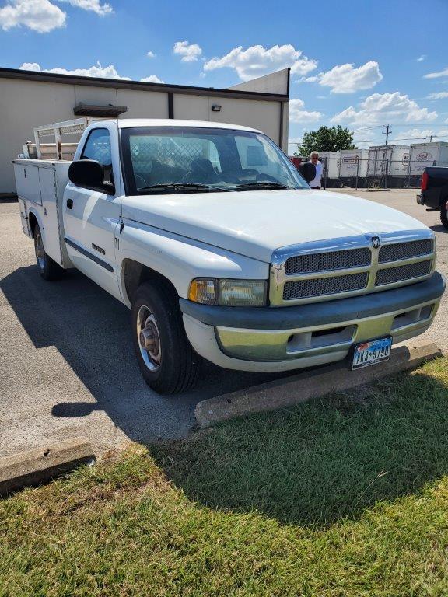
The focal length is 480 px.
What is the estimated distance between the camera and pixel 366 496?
2.51 metres

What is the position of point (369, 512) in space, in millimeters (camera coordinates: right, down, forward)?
(723, 1062, 2396)

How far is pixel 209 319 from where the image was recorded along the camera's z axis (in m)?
2.81

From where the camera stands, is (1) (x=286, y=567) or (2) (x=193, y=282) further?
(2) (x=193, y=282)

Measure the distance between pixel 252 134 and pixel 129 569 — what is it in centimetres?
402

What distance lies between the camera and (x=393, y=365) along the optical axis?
12.7ft

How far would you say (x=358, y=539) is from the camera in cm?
224

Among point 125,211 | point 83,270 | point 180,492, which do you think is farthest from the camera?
point 83,270

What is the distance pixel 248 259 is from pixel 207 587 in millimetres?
1641

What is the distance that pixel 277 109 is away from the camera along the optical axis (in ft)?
80.6

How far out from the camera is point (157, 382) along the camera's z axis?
3.50m

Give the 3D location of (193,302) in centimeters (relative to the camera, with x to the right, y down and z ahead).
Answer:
(-18, 3, 291)

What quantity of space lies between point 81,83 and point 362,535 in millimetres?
21151

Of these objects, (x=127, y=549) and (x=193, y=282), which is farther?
(x=193, y=282)

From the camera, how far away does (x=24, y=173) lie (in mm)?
6562

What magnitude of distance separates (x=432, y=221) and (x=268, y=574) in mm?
13331

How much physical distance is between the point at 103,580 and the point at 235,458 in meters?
0.97

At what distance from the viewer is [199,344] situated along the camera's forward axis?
294cm

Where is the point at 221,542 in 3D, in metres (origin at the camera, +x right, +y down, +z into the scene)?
(-0.01, 1.12, 2.22)

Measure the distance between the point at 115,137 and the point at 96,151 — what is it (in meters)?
0.61

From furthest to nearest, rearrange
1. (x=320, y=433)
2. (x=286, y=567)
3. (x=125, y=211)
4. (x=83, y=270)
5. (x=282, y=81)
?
(x=282, y=81) > (x=83, y=270) > (x=125, y=211) > (x=320, y=433) > (x=286, y=567)

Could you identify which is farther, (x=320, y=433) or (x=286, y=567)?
(x=320, y=433)

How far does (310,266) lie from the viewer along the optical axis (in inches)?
112
